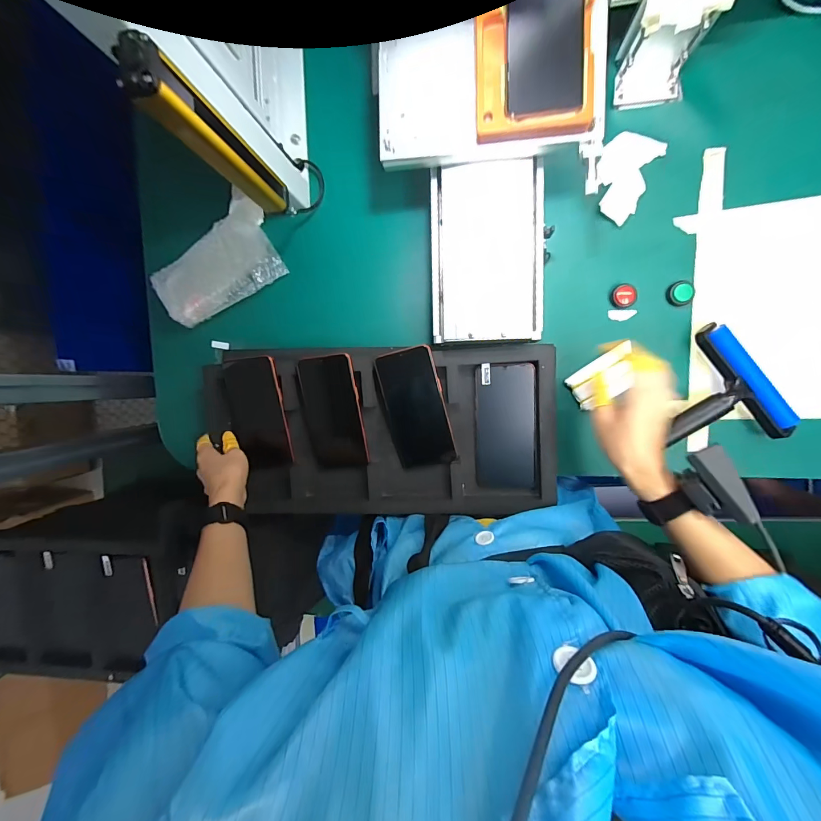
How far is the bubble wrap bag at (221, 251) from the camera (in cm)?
56.8
